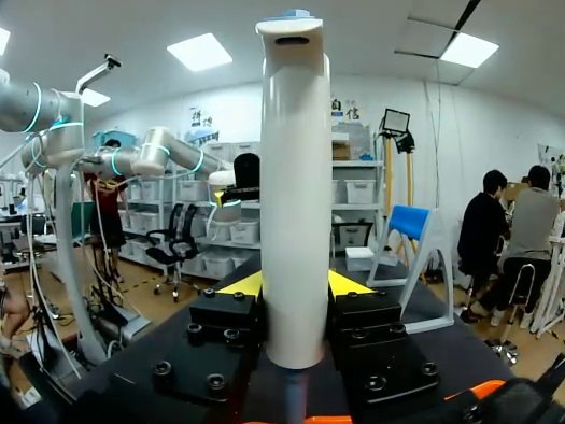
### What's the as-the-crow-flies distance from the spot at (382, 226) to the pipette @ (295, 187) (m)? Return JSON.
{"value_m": 2.40}

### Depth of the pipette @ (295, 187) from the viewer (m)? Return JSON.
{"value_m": 0.07}

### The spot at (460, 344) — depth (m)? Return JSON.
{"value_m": 0.28}

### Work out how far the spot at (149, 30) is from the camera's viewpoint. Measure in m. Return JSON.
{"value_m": 1.41}

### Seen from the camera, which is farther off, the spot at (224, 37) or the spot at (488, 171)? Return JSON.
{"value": "spot at (488, 171)"}

